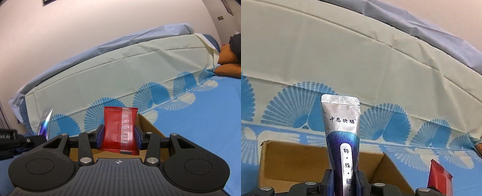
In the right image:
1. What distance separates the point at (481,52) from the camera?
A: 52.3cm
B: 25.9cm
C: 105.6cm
C: 105.6cm
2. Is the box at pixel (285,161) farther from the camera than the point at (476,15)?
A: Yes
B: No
B: No
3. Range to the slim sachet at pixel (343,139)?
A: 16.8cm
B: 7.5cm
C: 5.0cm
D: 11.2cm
A: 16.8cm
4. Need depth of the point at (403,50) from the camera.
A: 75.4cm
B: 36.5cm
A: 75.4cm
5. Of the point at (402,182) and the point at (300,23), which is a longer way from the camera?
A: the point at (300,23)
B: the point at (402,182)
A: the point at (300,23)
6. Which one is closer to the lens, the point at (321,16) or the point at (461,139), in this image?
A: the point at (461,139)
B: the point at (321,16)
B: the point at (321,16)
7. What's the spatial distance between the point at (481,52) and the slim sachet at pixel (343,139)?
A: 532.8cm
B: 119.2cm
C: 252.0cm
B: 119.2cm
